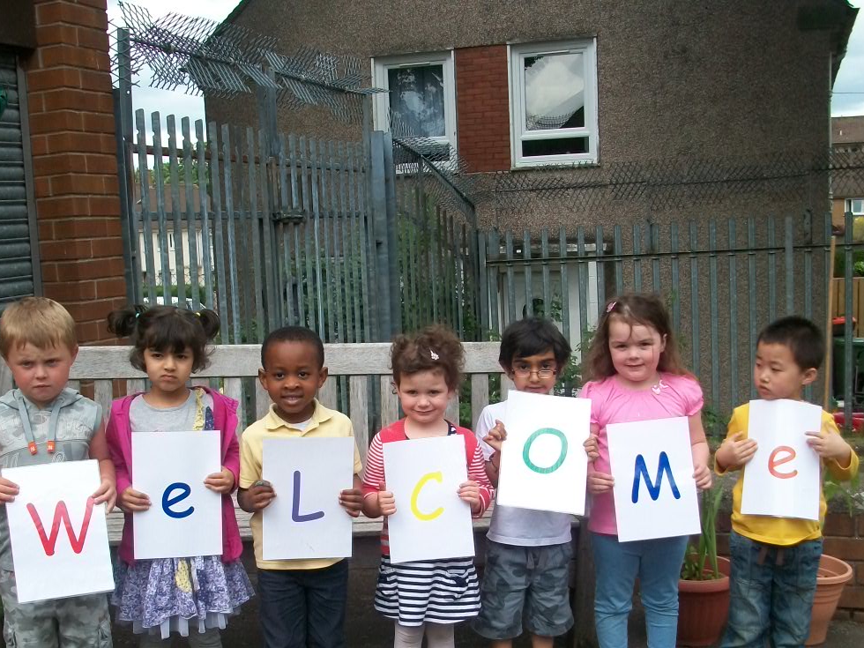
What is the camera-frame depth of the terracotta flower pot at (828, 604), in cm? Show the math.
Opposite edges: (833, 556), (817, 646)
Real size across the view ≈ 35.2 cm
Apparent size = sqrt((833 - 817)^2 + (646 - 556)^2) = 91 px
Focal length ≈ 1110 px
Distance from the camera = focal length * real size / apparent size = 1110 * 35.2 / 91 = 429.4 cm
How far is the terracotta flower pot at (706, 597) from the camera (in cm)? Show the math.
Opposite edges: (718, 556), (714, 645)
Real size across the view ≈ 34.7 cm
Apparent size = sqrt((718 - 714)^2 + (645 - 556)^2) = 89 px
Distance from the camera = focal length * real size / apparent size = 1110 * 34.7 / 89 = 432.8 cm
